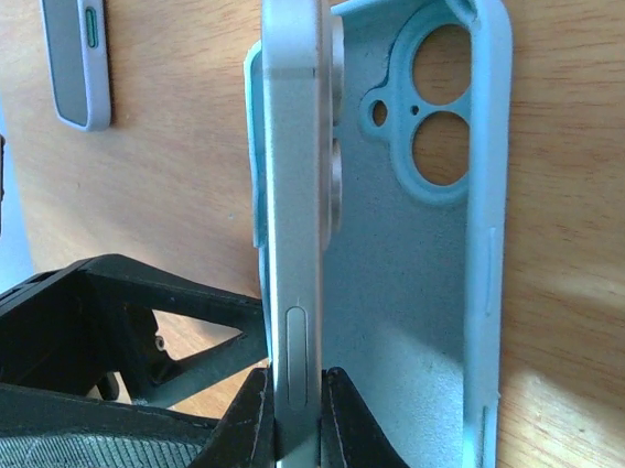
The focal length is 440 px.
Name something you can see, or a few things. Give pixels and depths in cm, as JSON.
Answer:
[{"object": "soft-looking case", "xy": [430, 306], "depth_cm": 10.4}, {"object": "silver phone", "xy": [292, 196], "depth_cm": 5.8}]

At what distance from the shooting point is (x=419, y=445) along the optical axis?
0.12 meters

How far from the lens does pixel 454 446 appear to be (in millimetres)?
109

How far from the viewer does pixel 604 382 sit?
0.09 meters

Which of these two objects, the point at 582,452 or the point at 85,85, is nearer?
the point at 582,452

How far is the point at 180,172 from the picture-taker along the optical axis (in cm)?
19.2

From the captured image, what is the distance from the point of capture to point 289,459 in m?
0.07

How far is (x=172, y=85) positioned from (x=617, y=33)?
0.16 meters

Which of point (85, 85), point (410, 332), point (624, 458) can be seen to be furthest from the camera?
point (85, 85)

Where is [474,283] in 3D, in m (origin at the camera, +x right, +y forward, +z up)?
(0.030, 0.081, -0.009)

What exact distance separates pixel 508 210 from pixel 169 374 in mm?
138

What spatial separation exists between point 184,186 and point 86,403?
11.5 cm

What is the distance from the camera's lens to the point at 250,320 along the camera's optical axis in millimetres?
152

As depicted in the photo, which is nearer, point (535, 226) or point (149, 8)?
point (535, 226)

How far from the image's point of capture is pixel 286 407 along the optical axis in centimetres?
6.7

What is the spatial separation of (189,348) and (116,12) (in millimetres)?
174

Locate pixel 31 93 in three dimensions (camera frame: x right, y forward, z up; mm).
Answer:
(-245, 365, 123)

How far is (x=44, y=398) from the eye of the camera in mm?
93
